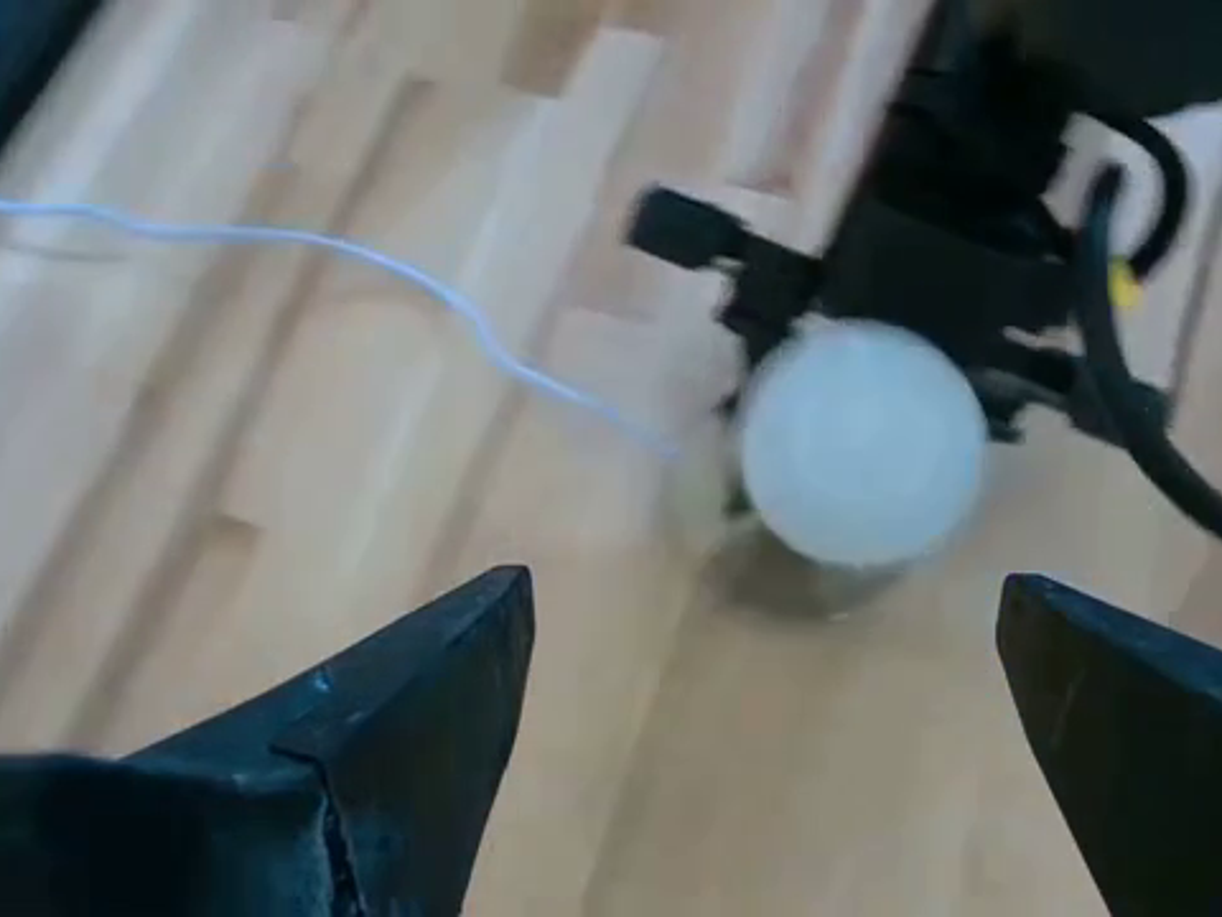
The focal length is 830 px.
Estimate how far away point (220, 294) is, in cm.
38.2
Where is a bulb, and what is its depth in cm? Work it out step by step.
Location: (866, 424)
Edges: (742, 444), (986, 444)
Size in pixels = 986 - 742 = 244 px
Physical size: about 5.9 cm
Distance from the camera = focal length * physical size / size in pixels = 830 * 5.9 / 244 = 20.1 cm
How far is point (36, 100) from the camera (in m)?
0.43
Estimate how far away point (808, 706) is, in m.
0.31
